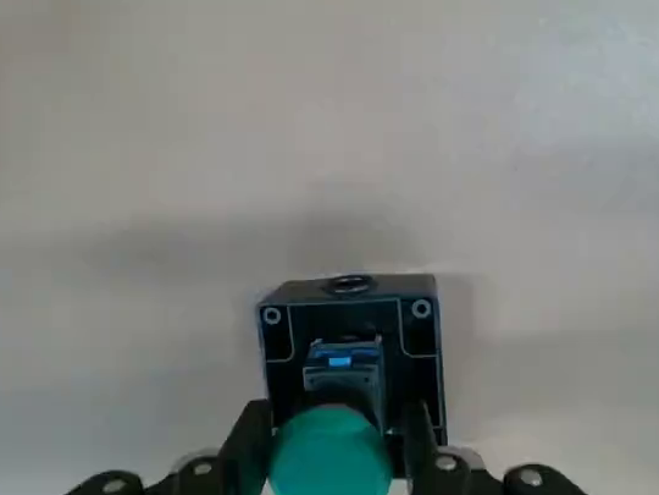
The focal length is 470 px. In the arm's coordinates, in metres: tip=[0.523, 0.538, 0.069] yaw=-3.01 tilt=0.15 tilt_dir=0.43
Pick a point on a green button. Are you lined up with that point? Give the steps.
Green button: pixel (332, 467)
Where the gripper would land: (339, 417)
Error right in the picture ≈ 0.003 m
Error up in the picture ≈ -0.002 m
Picture right, in the arm's axes = (cos(yaw), sin(yaw)) = (cos(-3.01), sin(-3.01)) = (-0.991, -0.131)
Picture up, in the arm's axes = (-sin(yaw), cos(yaw)) = (0.131, -0.991)
Move = error right · picture right + error up · picture up = 0.003 · (-0.991, -0.131) + (-0.002) · (0.131, -0.991) = (-0.003, 0.002) m
Target = tip + move = (0.523, 0.538) + (-0.003, 0.002) = (0.520, 0.540) m
Length of the move = √((-0.003)² + 0.002²) = 0.004 m
Lined up (within 0.02 m)? 0.004 < 0.02, so yes
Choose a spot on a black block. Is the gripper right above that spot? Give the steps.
Black block: pixel (352, 312)
Where the gripper would land: (339, 417)
Error right in the picture ≈ 0.000 m
Error up in the picture ≈ 0.027 m
Picture right, in the arm's axes = (cos(yaw), sin(yaw)) = (cos(-3.01), sin(-3.01)) = (-0.991, -0.131)
Picture up, in the arm's axes = (-sin(yaw), cos(yaw)) = (0.131, -0.991)
Move = error right · picture right + error up · picture up = 0.000 · (-0.991, -0.131) + 0.027 · (0.131, -0.991) = (0.004, -0.027) m
Target = tip + move = (0.523, 0.538) + (0.004, -0.027) = (0.527, 0.511) m
Length of the move = √(0.004² + (-0.027)²) = 0.027 m
Lined up (within 0.02 m)? 0.027 ≥ 0.02, so no
